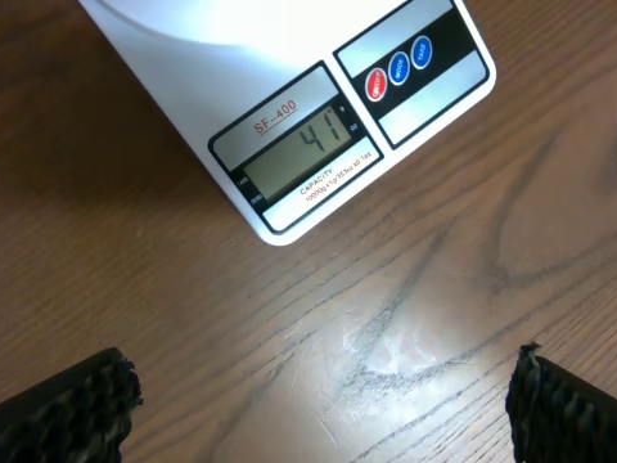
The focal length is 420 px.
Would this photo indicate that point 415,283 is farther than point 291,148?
Yes

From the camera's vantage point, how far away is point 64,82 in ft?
0.67

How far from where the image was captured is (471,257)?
0.769 feet

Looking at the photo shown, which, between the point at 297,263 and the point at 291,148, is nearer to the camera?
the point at 291,148

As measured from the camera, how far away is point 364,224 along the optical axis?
0.23 meters

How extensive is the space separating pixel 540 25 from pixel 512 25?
0.059 feet

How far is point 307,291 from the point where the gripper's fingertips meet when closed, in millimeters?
128

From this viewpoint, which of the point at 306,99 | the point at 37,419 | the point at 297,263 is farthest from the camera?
the point at 297,263

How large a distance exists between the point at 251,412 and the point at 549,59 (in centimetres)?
26.0

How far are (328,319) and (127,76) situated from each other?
0.522ft

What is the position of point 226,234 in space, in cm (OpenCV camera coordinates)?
(-4.2, 0.2, 21.6)

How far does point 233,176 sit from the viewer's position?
196mm

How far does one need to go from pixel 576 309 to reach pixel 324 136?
0.608 feet

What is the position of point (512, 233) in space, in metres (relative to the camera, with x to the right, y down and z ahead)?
(0.118, 0.001, 0.237)

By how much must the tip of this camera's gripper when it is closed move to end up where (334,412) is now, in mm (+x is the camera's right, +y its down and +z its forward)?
(12, 65, 133)

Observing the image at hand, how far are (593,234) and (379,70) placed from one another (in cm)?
16.5

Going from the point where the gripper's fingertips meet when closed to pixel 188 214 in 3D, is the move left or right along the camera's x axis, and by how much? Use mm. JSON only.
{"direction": "left", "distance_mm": 63}

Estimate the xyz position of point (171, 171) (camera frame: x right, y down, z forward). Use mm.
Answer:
(-68, -30, 212)

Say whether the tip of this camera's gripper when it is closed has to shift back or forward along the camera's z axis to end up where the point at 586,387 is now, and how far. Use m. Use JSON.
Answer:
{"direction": "back", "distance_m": 0.020}

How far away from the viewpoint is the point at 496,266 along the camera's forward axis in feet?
0.78

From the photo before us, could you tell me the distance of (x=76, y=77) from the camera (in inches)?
8.03

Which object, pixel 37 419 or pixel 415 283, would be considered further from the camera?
pixel 415 283

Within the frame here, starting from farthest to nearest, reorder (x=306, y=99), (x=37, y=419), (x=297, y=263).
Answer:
(x=297, y=263)
(x=306, y=99)
(x=37, y=419)

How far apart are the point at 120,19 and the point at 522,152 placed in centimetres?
21.6

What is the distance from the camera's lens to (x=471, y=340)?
23.6 cm

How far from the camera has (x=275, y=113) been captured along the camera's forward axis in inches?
7.68

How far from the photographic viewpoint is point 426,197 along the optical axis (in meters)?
0.23
